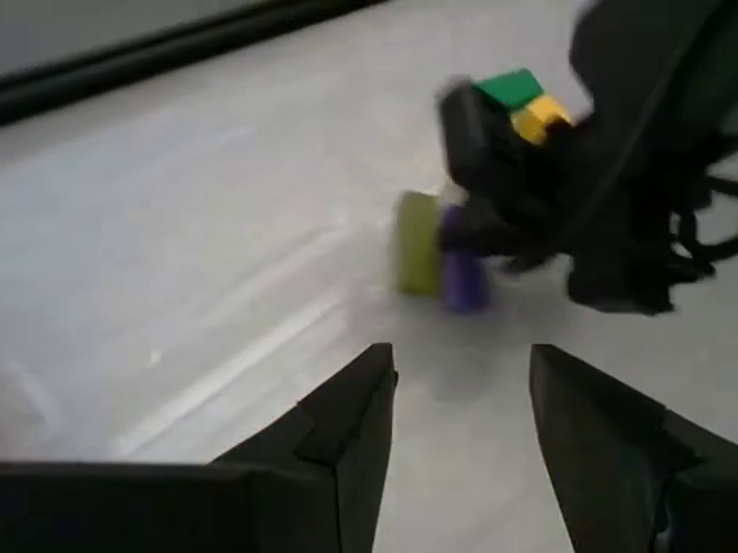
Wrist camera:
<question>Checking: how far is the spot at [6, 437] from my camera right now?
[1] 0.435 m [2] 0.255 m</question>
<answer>2</answer>
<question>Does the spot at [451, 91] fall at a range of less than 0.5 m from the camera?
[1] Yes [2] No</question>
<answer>1</answer>
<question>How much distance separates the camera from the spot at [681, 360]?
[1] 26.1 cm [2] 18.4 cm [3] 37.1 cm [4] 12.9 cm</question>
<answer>3</answer>
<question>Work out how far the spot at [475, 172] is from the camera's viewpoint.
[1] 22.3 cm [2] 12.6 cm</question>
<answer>1</answer>
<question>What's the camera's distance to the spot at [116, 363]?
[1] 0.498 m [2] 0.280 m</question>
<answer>2</answer>
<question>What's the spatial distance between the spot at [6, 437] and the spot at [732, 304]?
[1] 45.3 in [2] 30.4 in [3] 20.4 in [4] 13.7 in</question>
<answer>3</answer>
